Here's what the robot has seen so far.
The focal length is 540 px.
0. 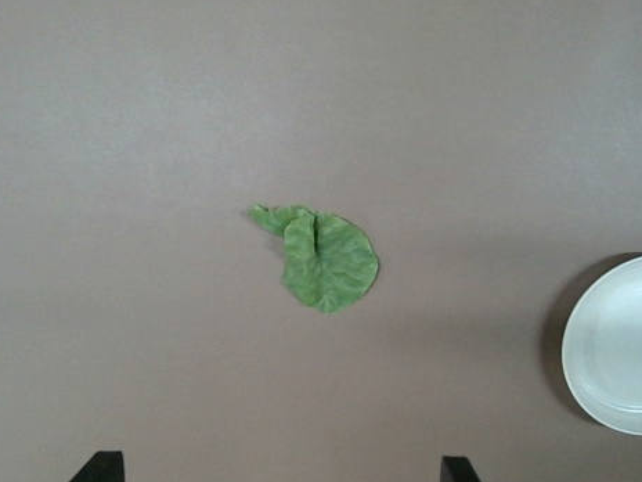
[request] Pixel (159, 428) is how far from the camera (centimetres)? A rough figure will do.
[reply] Close to 61 cm.
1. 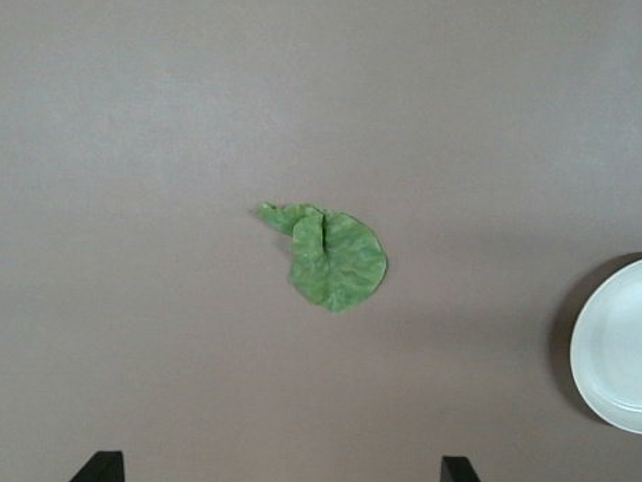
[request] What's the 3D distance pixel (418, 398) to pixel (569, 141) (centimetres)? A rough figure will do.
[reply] roughly 31 cm
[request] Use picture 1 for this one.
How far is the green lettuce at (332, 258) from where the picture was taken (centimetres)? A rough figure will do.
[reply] It's 57 cm away.
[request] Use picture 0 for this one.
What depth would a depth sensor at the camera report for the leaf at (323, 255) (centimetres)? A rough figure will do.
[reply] 57 cm, roughly.
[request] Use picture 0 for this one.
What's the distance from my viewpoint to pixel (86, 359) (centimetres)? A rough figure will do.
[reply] That's 61 cm.
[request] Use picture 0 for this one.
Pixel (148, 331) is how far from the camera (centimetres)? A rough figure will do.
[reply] Maybe 60 cm.
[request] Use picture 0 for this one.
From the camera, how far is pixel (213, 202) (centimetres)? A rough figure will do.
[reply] I'd estimate 58 cm.
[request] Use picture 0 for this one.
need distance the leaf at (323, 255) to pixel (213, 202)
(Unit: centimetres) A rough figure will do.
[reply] It's about 13 cm.
